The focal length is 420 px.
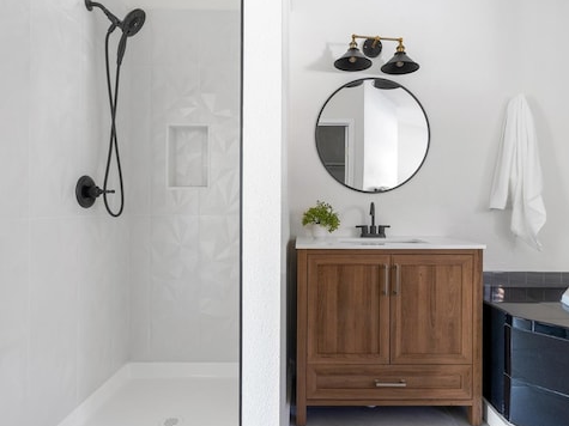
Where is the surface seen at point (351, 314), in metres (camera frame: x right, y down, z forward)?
(0.34, 0.51, 2.08)

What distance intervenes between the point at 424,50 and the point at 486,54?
1.30 feet

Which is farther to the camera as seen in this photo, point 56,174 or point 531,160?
point 531,160

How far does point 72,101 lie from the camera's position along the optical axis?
68.8 inches

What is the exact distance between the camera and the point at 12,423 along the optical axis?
1.45 meters

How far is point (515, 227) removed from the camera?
2440mm

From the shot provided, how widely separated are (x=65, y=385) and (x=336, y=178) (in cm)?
175

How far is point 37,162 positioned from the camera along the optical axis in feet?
5.15

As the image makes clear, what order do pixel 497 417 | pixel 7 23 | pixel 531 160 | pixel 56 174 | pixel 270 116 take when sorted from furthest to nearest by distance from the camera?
pixel 531 160, pixel 497 417, pixel 56 174, pixel 7 23, pixel 270 116

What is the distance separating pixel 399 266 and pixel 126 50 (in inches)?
64.1

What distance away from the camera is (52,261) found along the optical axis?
164cm

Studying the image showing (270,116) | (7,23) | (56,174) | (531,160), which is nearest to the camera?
(270,116)

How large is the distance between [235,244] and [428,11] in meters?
1.93

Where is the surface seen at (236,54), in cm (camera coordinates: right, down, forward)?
(-21, -72, 189)

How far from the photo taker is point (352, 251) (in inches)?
81.9

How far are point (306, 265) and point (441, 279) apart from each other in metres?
0.69

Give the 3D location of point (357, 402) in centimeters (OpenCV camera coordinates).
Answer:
(37, 95, 207)

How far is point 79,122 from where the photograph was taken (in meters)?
1.80

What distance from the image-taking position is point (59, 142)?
1.68 m

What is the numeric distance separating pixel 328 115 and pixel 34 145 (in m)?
1.63

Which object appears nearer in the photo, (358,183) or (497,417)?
(497,417)

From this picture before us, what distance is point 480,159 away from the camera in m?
2.58

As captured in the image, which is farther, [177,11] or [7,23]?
[177,11]
